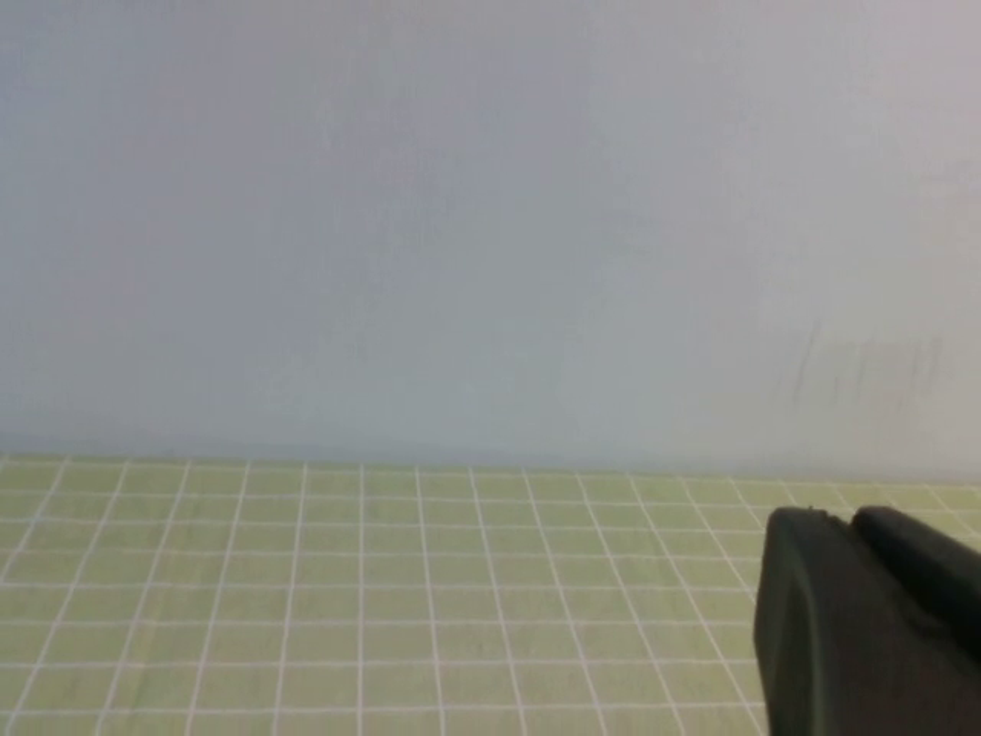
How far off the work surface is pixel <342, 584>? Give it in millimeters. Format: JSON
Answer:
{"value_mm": 0}
